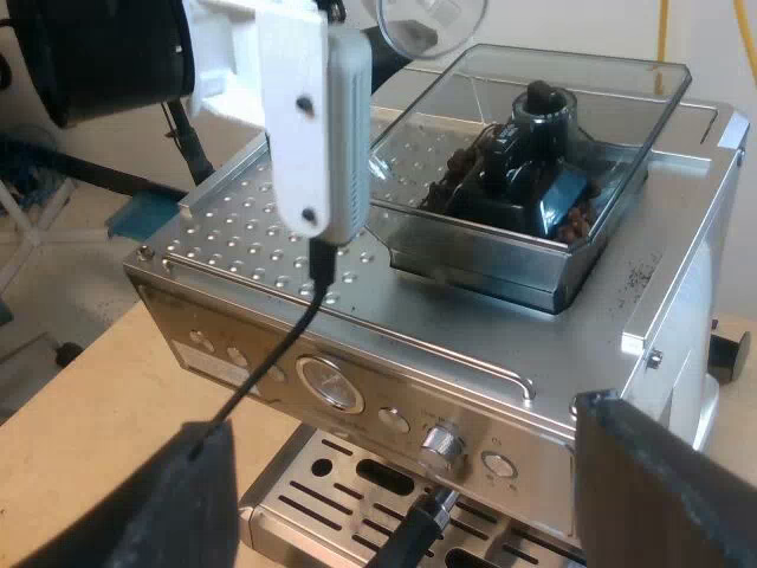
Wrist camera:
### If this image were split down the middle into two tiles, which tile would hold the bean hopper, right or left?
Right

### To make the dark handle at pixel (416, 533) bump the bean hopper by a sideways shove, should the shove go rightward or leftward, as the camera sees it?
Rightward

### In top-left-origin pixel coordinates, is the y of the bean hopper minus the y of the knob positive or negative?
Negative

